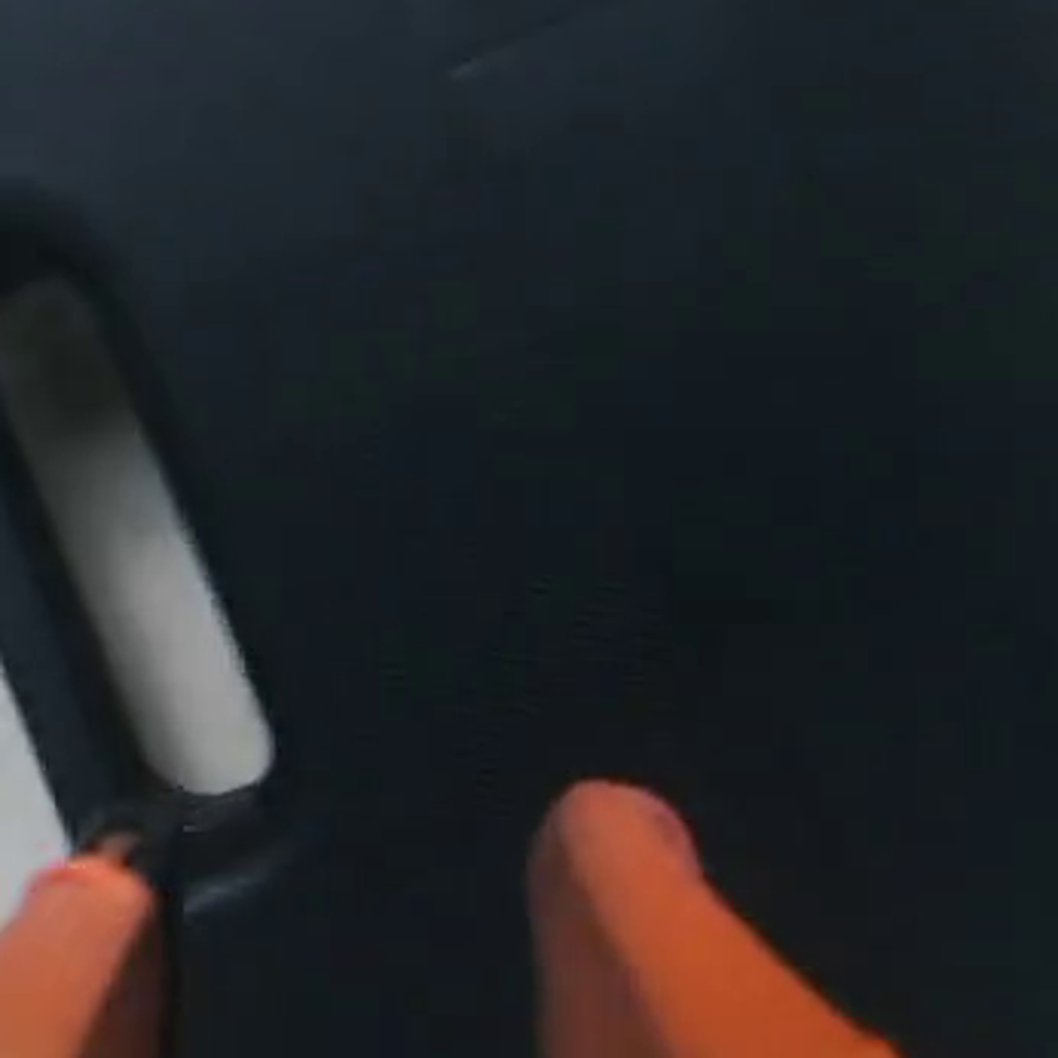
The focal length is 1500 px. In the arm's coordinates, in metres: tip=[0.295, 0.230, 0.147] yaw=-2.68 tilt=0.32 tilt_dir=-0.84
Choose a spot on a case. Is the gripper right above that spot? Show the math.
Case: at (778, 392)
Spot straight below the gripper: (417, 695)
Gap right in the image: about 0.050 m
Gap up in the image: about 0.045 m
Image right, in the arm's axes = (cos(yaw), sin(yaw)) = (cos(-2.68), sin(-2.68)) = (-0.895, -0.445)
Image up, in the arm's axes = (-sin(yaw), cos(yaw)) = (0.445, -0.895)
Move = gap right * image right + gap up * image up = 0.050 * (-0.895, -0.445) + 0.045 * (0.445, -0.895) = (-0.025, -0.063) m
Goal = tip + move = (0.295, 0.230) + (-0.025, -0.063) = (0.270, 0.167) m
Distance to move = sqrt((-0.025)^2 + (-0.063)^2) = 0.068 m
Lined up (within 0.02 m)? 0.068 >= 0.02, so no
